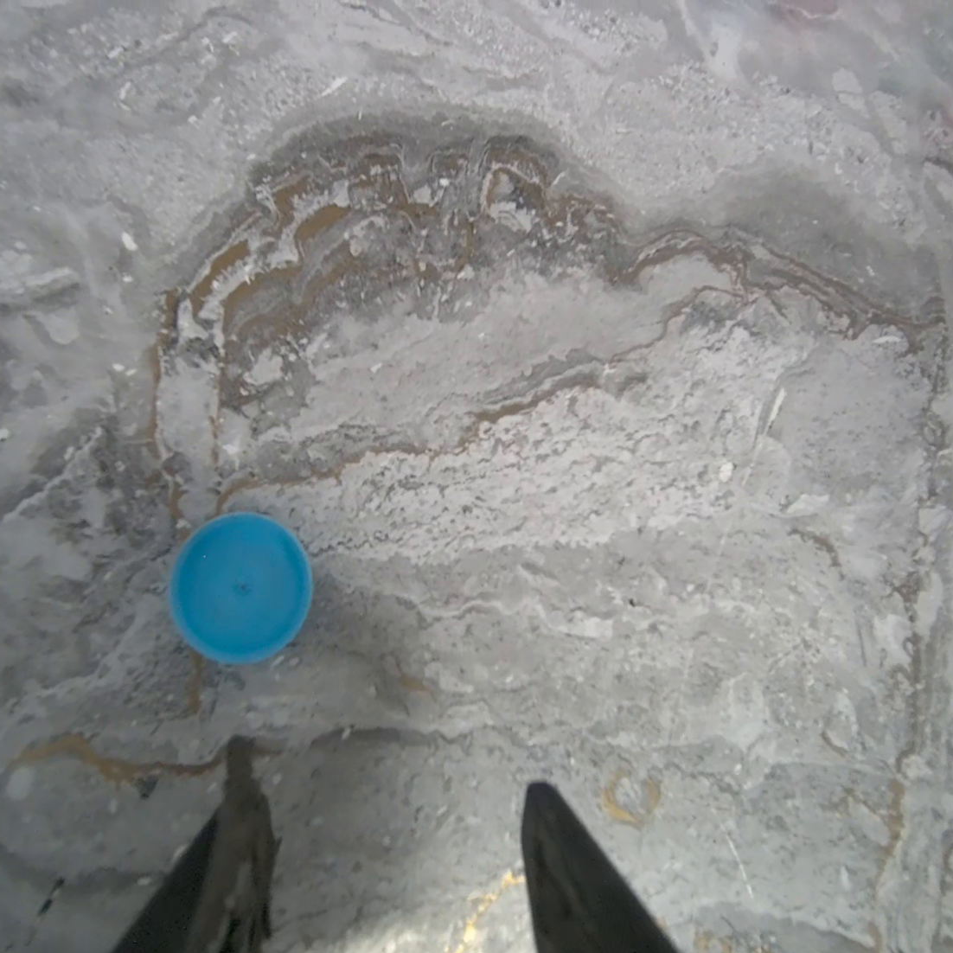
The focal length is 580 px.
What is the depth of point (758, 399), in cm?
15.5
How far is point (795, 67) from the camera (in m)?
0.177
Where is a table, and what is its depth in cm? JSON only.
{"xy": [657, 539], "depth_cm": 14.2}
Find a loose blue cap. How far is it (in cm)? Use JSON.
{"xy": [240, 588], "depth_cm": 11.2}
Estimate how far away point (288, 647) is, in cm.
11.8
